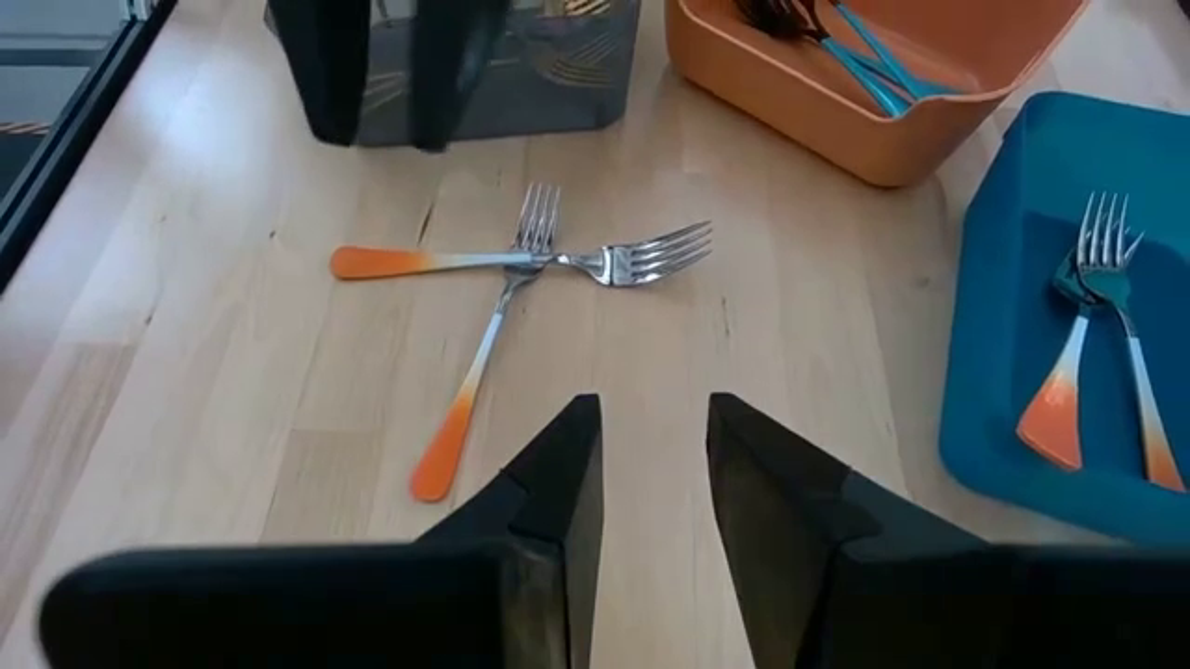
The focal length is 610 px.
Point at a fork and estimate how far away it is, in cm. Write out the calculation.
Position in the image: (625, 266)
Opposite edges: (336, 276), (708, 251)
Size in pixels = √((708 - 336)² + (276 - 251)²) = 373 px
Actual size ≈ 20.0 cm
Depth = focal length × actual size / size in pixels = 610 × 20.0 / 373 = 32.7 cm
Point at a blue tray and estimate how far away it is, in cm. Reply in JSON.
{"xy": [1088, 145], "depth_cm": 29.0}
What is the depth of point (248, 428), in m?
0.287
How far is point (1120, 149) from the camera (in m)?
0.286
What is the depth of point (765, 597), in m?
0.079
